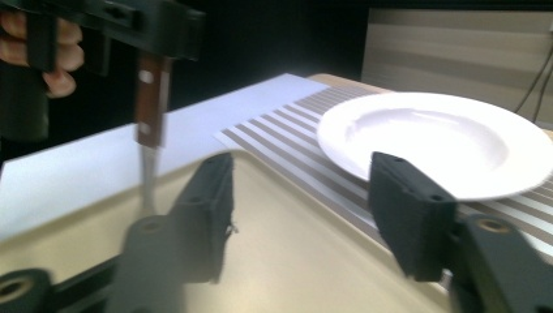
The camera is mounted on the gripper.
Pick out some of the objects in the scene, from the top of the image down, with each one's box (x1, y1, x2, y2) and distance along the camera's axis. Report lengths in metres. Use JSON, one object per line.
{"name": "gray striped placemat", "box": [217, 86, 553, 263], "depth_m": 0.376}
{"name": "white plate", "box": [317, 93, 553, 201], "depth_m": 0.293}
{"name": "beige tray", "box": [0, 153, 449, 313], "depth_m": 0.217}

